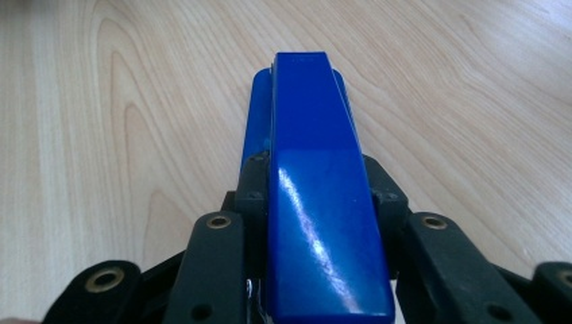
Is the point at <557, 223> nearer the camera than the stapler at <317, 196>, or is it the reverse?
the stapler at <317, 196>
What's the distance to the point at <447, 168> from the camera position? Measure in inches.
5.5 inches
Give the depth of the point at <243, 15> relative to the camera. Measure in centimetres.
20.4 centimetres
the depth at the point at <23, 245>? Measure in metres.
0.120 metres
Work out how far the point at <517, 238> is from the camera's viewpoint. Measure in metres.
0.121 metres
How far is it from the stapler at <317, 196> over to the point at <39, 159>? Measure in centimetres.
14.4 centimetres
